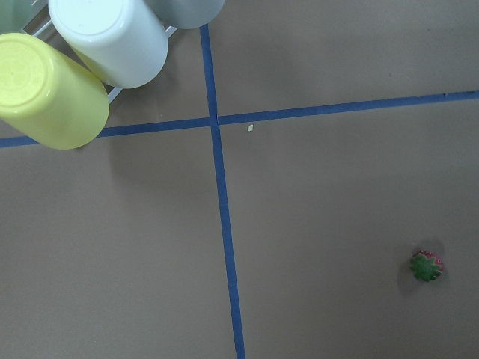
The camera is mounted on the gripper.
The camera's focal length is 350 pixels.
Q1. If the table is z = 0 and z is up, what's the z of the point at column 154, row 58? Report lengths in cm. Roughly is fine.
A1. 10 centimeters

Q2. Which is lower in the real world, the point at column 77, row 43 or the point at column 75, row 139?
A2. the point at column 75, row 139

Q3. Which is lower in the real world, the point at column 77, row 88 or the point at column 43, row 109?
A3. the point at column 77, row 88

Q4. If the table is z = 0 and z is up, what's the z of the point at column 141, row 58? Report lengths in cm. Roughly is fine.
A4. 11 centimeters

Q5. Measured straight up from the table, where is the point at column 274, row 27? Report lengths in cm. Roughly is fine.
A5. 0 centimeters

